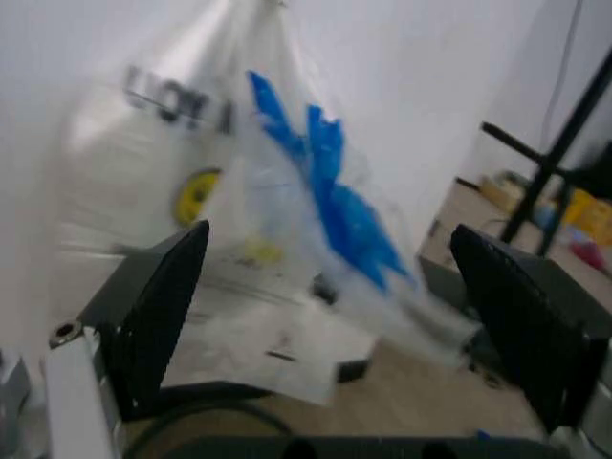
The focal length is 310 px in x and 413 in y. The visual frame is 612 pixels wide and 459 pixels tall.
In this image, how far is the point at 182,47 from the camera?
32.0cm

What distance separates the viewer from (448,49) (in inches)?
20.18

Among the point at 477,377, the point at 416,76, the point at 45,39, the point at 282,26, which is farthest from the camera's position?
the point at 477,377

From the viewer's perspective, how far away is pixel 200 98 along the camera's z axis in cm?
33.9

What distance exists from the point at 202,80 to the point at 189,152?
0.061 meters

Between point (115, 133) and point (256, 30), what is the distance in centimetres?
17.3

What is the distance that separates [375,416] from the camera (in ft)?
2.588

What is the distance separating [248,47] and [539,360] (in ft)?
1.158

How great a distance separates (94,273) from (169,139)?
146 mm

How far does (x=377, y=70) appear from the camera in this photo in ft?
1.537

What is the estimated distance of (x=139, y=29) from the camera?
0.318 m

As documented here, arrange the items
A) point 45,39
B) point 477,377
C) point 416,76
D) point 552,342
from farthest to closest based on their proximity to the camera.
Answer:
1. point 477,377
2. point 416,76
3. point 45,39
4. point 552,342

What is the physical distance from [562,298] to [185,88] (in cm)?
33.7

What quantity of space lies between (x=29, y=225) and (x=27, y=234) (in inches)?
0.41

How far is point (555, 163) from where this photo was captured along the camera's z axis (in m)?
1.174

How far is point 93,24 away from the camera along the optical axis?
0.302 meters

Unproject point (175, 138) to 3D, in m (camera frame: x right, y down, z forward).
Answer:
(-0.141, -0.076, 0.335)

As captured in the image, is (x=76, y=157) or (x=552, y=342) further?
(x=76, y=157)

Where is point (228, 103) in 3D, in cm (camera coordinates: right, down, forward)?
(-9.3, -11.5, 37.2)

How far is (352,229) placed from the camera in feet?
0.810

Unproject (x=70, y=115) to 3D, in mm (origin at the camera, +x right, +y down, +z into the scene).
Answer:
(-249, -92, 324)

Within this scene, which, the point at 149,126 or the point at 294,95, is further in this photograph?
the point at 294,95

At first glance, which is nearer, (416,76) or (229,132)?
(229,132)
